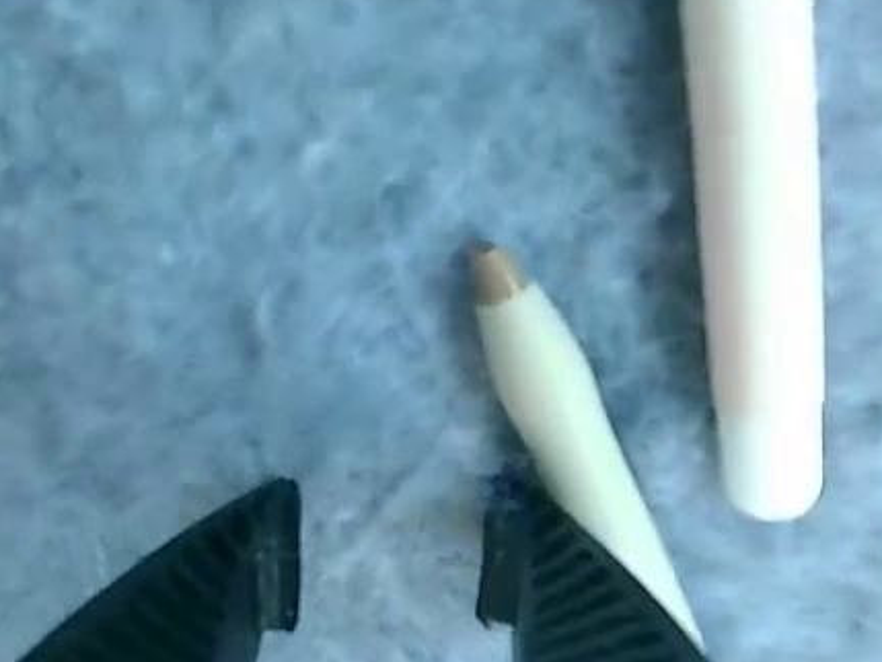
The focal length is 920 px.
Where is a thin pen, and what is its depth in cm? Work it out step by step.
Position in the image: (549, 385)
Edges: (538, 472), (613, 434)
Apparent span = √((613 − 538)² + (472 − 434)²) = 84 px
True span ≈ 1.0 cm
Distance = focal length × true span ÷ apparent span = 920 × 1.0 ÷ 84 = 11.0 cm
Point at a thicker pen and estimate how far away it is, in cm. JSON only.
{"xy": [753, 173], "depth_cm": 9.8}
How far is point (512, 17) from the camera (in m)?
0.099
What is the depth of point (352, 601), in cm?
12.7
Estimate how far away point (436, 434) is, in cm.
11.7
